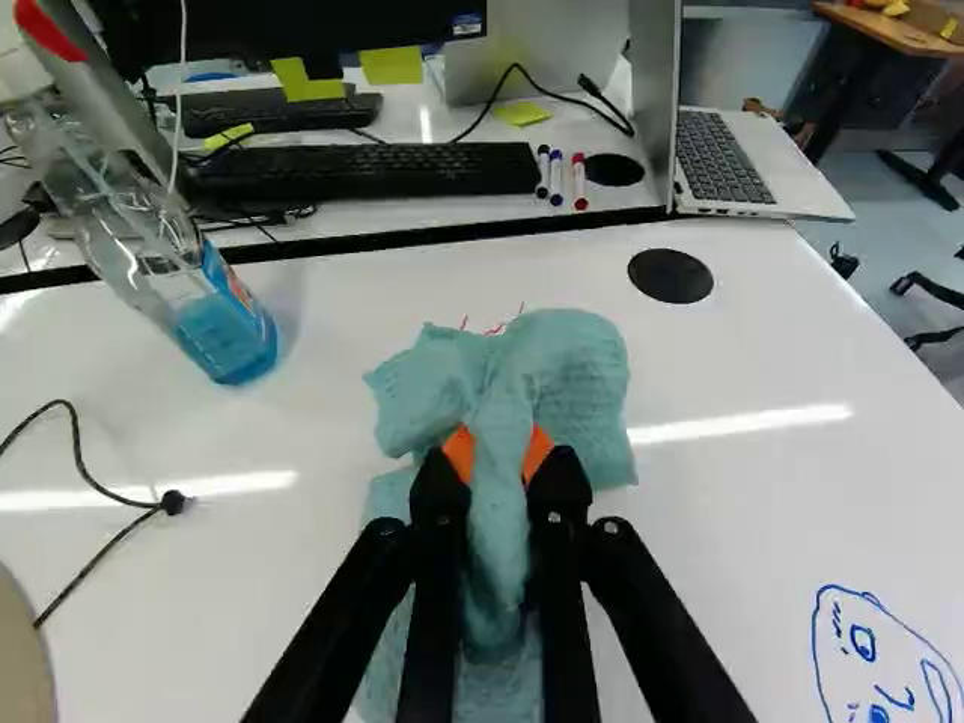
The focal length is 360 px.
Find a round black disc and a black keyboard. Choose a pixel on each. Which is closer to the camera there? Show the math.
Round black disc: pixel (668, 274), depth: about 39.9 cm
Black keyboard: pixel (309, 173), depth: about 45.0 cm
Compare the depths: 39.9 < 45.0
Closer to the camera: round black disc
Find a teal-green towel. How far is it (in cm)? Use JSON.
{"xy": [553, 372], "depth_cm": 16.4}
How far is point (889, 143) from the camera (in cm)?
203.3
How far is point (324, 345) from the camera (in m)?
0.35
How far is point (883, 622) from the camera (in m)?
0.22
